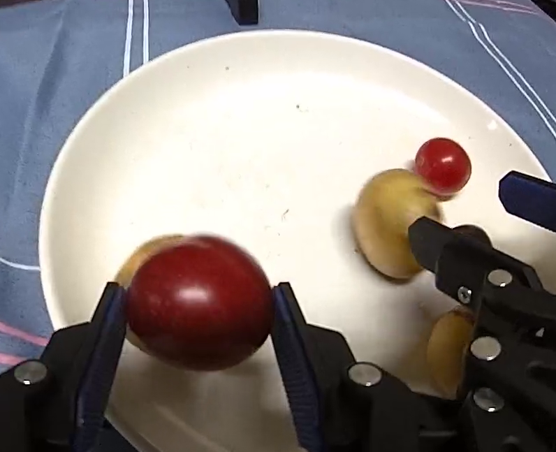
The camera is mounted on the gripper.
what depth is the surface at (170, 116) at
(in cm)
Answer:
21.4
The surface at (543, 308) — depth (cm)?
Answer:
8.8
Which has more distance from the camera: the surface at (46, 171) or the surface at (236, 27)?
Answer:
surface at (236, 27)
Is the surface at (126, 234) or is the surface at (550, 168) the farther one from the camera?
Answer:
surface at (550, 168)
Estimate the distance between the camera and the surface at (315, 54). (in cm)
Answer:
25.1
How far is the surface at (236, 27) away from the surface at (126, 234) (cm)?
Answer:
21.6
